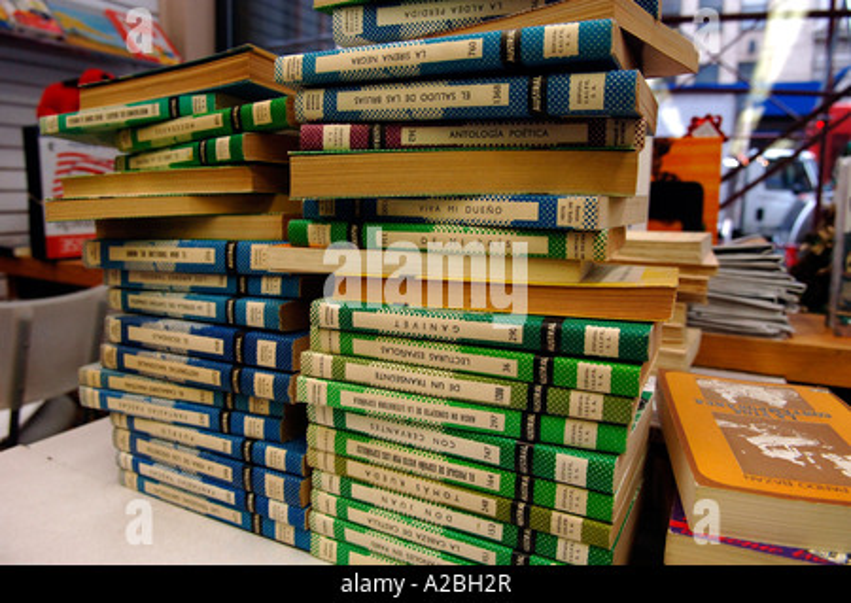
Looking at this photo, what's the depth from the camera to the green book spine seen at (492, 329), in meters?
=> ~0.36 meters.
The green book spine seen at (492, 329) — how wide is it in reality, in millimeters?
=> ~15 millimeters.
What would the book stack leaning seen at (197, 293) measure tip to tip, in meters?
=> ~0.29 meters.
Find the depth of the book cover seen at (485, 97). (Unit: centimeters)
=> ~35 centimeters.
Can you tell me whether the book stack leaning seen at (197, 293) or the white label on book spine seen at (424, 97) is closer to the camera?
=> The white label on book spine.
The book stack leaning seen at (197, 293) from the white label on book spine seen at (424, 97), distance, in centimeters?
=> ~21 centimeters.
